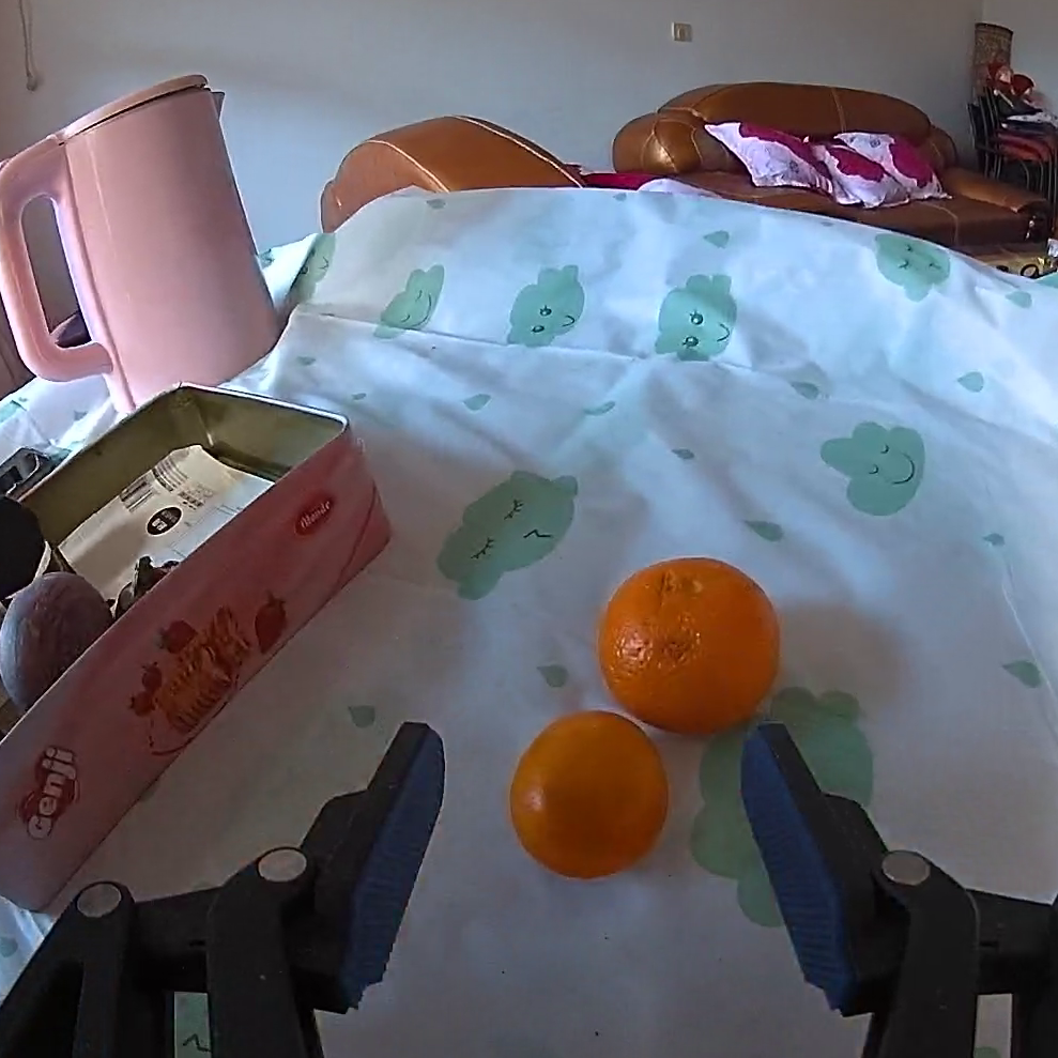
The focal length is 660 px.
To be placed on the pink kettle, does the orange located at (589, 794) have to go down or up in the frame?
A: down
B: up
B
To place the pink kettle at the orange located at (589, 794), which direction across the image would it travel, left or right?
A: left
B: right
B
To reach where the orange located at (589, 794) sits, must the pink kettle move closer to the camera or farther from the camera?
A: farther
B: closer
B
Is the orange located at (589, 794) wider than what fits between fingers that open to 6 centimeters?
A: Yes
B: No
B
